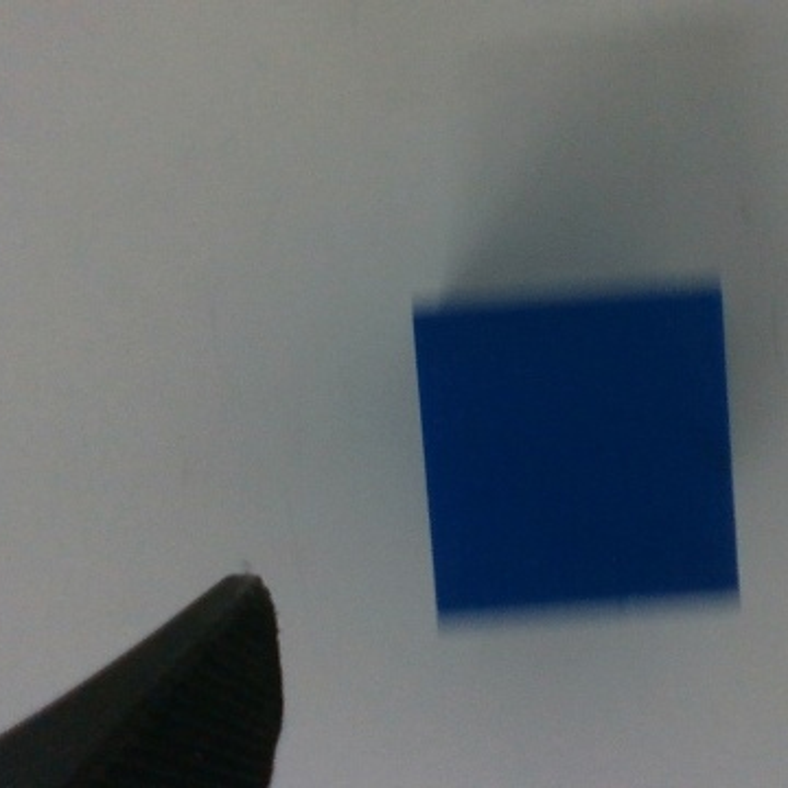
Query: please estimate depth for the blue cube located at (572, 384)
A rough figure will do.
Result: 151 millimeters
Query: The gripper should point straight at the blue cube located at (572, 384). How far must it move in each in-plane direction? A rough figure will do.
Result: 1 millimeter to the right, 21 millimeters up
